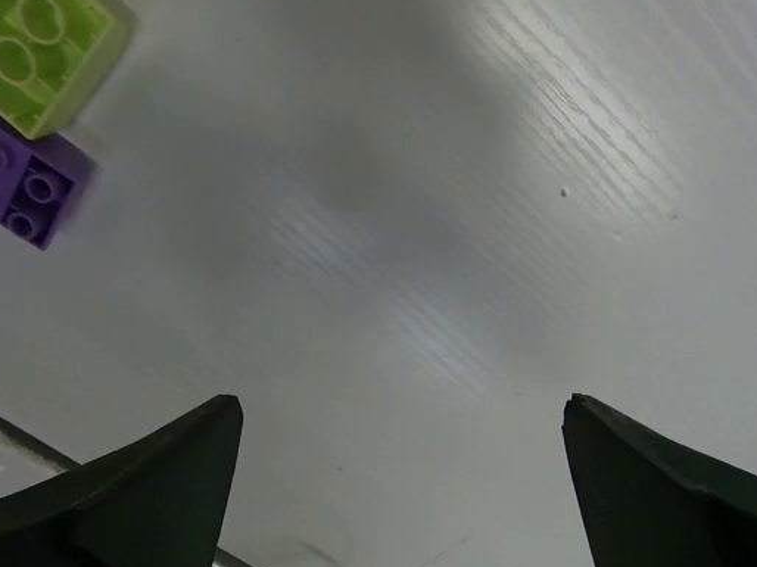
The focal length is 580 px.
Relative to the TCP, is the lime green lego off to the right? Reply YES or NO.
NO
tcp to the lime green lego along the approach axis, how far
~0.088 m
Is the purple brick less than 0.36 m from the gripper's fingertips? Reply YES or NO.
YES
